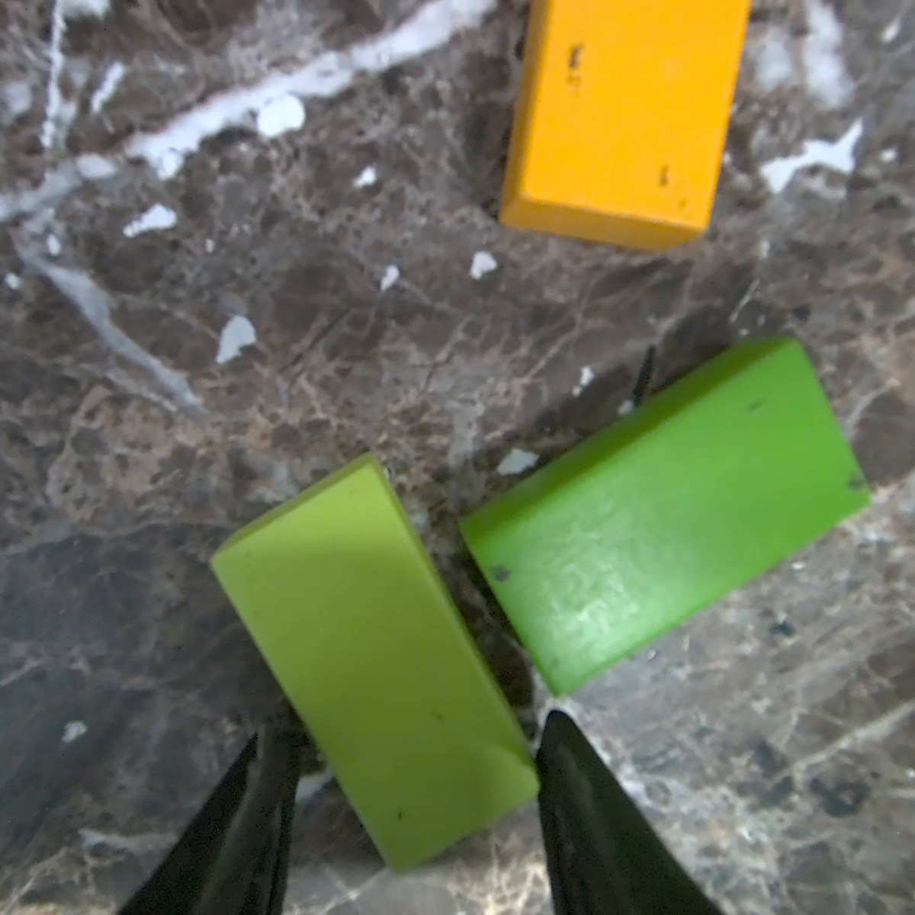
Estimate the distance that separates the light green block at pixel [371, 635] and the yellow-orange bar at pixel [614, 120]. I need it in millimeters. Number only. 81
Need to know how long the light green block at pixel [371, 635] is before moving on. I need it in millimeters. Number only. 62
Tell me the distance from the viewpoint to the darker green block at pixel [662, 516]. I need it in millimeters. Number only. 81
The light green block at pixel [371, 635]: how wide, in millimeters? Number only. 30
